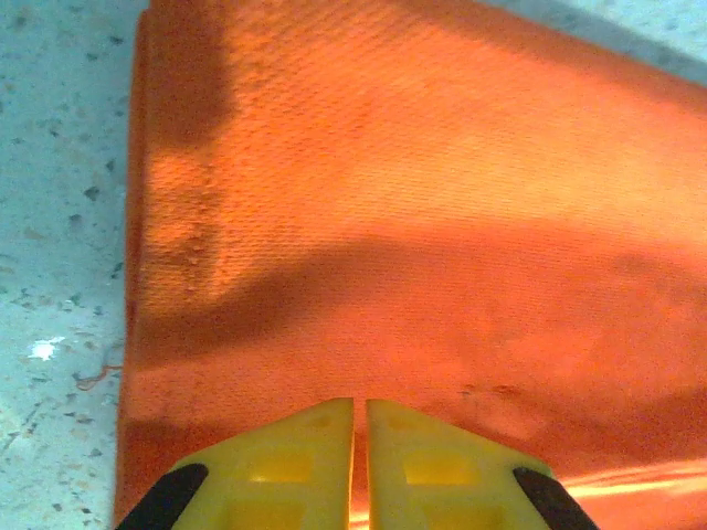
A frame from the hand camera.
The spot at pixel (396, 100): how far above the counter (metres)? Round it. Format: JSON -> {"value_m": 0.00}
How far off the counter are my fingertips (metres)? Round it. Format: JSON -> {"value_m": 0.03}
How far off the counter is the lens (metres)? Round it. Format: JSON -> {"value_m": 0.10}
